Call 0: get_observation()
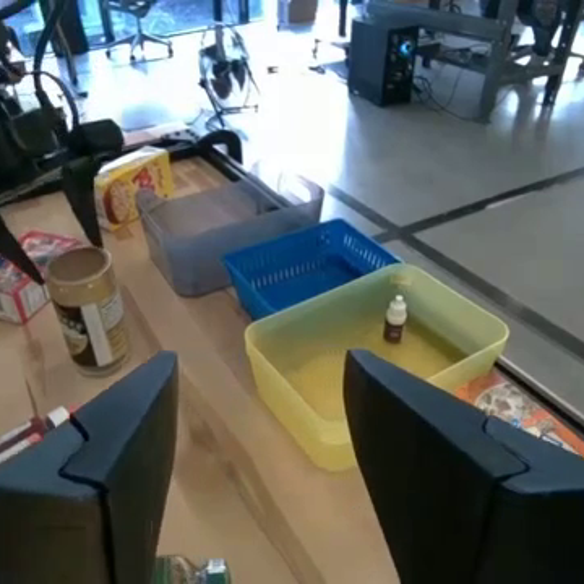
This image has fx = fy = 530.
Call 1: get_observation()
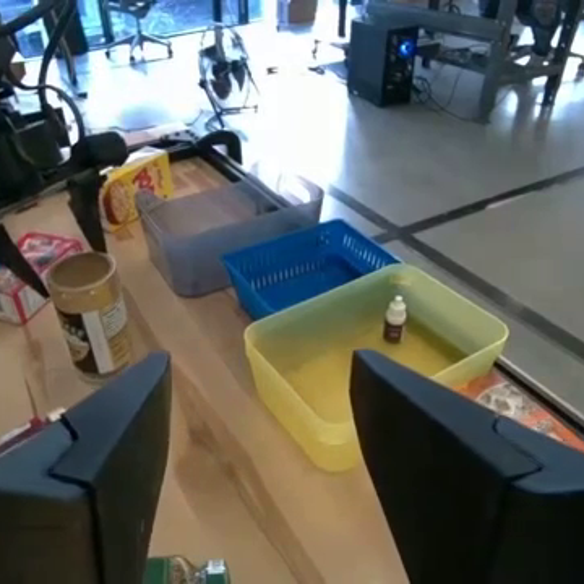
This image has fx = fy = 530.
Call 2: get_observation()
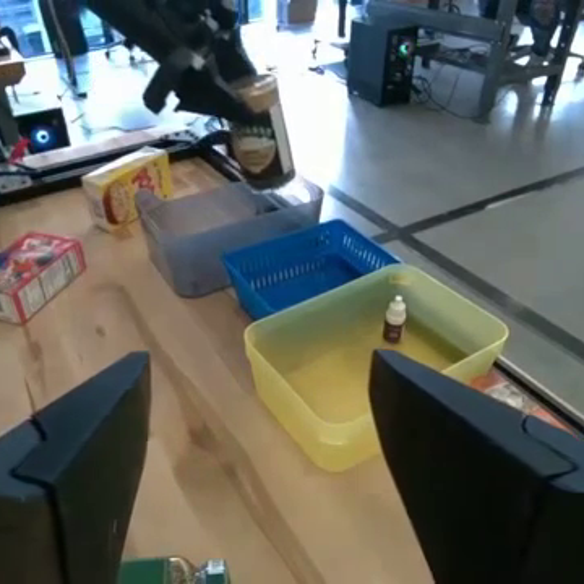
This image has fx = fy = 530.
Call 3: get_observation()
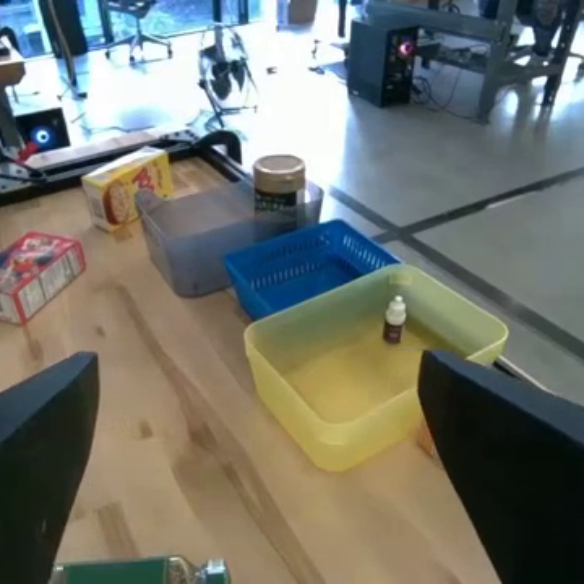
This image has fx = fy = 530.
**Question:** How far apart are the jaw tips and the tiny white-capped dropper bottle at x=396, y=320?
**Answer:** Approximately 40.5 cm.

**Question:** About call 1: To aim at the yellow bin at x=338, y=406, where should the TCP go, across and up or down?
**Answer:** Right by 8.7 cm, down by 19.4 cm.

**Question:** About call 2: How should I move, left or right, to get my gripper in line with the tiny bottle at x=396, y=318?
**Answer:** Right.

